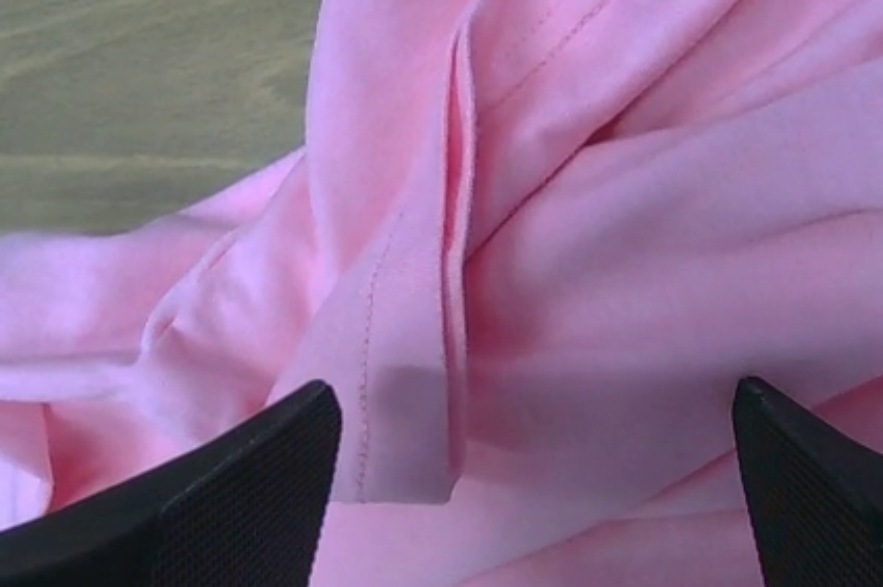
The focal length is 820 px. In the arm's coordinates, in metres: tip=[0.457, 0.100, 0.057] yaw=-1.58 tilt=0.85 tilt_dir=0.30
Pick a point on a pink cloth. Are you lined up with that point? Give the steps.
Pink cloth: pixel (819, 88)
Where the gripper would land if lowered vertically: (551, 386)
Offset right in the image ≈ 0.050 m
Offset up in the image ≈ 0.054 m
Image right, in the arm's axes = (cos(yaw), sin(yaw)) = (cos(-1.58), sin(-1.58)) = (-0.009, -1.000)
Image up, in the arm's axes = (-sin(yaw), cos(yaw)) = (1.000, -0.009)
Move = offset right × image right + offset up × image up = 0.050 × (-0.009, -1.000) + 0.054 × (1.000, -0.009) = (0.054, -0.050) m
Target = tip + move = (0.457, 0.100) + (0.054, -0.050) = (0.511, 0.050) m
Length of the move = √(0.054² + (-0.050)²) = 0.074 m
Lined up (within 0.02 m)? 0.074 ≥ 0.02, so no
